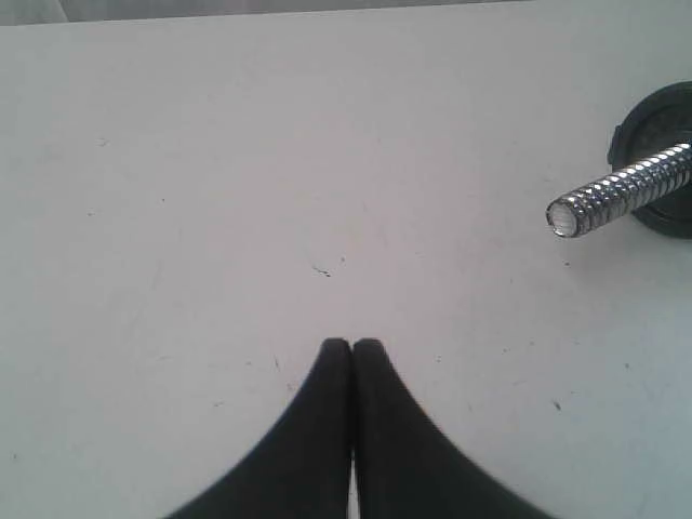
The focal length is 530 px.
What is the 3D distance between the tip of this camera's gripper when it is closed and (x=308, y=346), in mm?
165

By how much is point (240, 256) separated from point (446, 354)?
0.14 m

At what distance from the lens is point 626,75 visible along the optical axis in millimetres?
494

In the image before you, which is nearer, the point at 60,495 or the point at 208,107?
the point at 60,495

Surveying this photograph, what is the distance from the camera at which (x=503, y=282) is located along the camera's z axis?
0.31 m

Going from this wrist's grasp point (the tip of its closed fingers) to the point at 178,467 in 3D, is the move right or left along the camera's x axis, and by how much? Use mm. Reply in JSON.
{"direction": "left", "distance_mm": 74}

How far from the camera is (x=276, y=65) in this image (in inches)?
22.06

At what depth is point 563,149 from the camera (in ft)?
1.35

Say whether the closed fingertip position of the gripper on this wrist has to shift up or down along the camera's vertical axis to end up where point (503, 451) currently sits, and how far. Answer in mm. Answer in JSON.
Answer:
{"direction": "down", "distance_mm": 62}

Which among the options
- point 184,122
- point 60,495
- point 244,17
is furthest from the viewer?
point 244,17

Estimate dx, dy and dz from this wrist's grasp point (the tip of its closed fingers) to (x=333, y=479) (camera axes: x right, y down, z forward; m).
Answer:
(-0.003, -0.001, -0.053)

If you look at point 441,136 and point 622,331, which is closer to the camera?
point 622,331

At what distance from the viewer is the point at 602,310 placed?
29.1 cm

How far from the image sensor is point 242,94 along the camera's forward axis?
0.51 meters

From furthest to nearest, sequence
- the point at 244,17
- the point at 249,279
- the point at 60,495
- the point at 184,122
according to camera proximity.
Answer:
the point at 244,17, the point at 184,122, the point at 249,279, the point at 60,495

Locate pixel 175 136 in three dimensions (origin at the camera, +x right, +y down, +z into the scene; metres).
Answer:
(-0.145, -0.085, 0.461)

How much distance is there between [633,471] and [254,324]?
191mm

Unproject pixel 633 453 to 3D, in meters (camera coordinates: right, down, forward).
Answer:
(0.124, 0.093, 0.230)

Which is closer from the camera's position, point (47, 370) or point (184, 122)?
point (47, 370)

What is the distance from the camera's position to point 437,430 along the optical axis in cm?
7.9

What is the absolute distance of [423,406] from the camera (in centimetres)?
25.1

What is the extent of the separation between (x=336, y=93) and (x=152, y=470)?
36.7 centimetres

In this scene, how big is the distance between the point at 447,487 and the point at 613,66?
0.54 m

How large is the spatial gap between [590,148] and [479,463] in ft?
0.91

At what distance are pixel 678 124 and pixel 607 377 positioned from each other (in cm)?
15.9

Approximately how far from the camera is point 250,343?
0.29 metres

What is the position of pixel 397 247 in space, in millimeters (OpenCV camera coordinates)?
(34, 7, 338)
